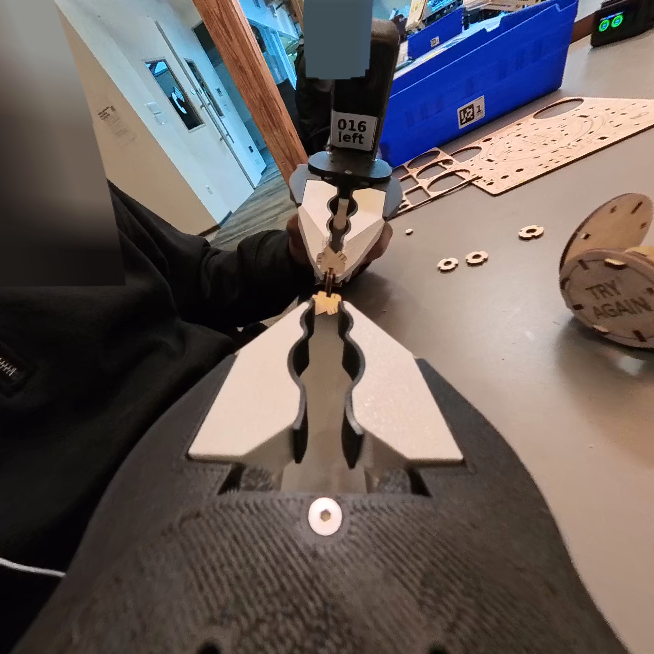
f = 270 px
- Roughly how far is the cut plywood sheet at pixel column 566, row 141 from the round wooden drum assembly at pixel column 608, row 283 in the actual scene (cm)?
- ~29.9 centimetres.
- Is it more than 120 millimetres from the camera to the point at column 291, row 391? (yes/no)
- No.
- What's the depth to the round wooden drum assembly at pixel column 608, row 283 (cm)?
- ~12.9 centimetres.
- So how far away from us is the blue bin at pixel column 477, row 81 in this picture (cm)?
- ~41.2 centimetres.
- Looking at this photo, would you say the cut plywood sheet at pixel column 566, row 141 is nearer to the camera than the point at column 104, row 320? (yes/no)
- No.
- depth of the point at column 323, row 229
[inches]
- ~6.8 inches.
